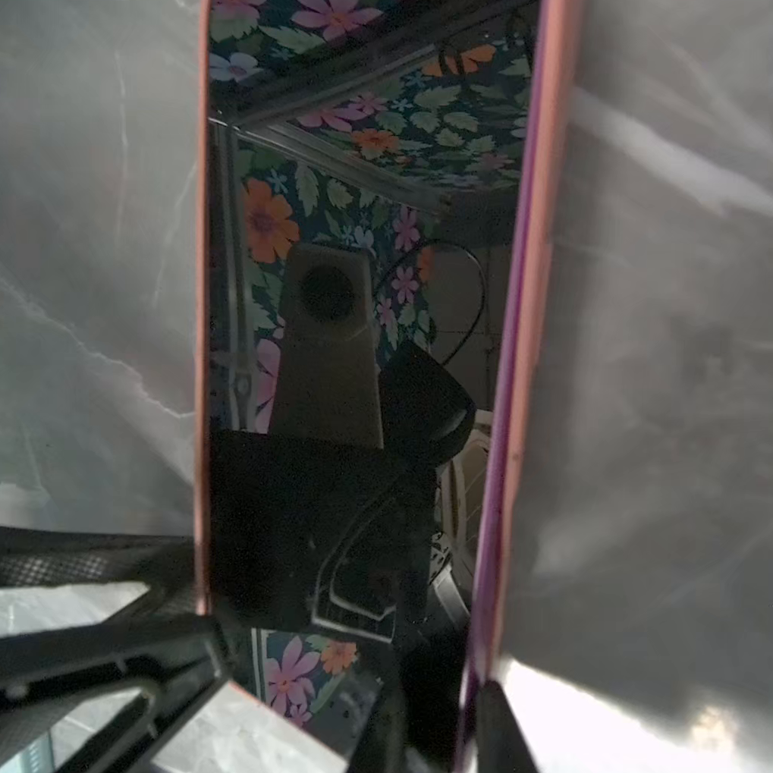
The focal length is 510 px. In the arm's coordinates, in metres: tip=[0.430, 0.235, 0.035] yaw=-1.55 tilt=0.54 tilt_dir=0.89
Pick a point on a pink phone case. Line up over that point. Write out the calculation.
Pink phone case: pixel (538, 205)
Spot straight below the gripper: (447, 678)
Error right in the image ≈ 0.017 m
Error up in the image ≈ 0.084 m
Image right, in the arm's axes = (cos(yaw), sin(yaw)) = (cos(-1.55), sin(-1.55)) = (0.021, -1.000)
Image up, in the arm's axes = (-sin(yaw), cos(yaw)) = (1.000, 0.021)
Move = error right × image right + error up × image up = 0.017 × (0.021, -1.000) + 0.084 × (1.000, 0.021) = (0.084, -0.015) m
Goal = tip + move = (0.430, 0.235) + (0.084, -0.015) = (0.514, 0.220) m
Length of the move = √(0.084² + (-0.015)²) = 0.085 m
Lined up before moving (within 0.02 m)? 0.085 ≥ 0.02, so no
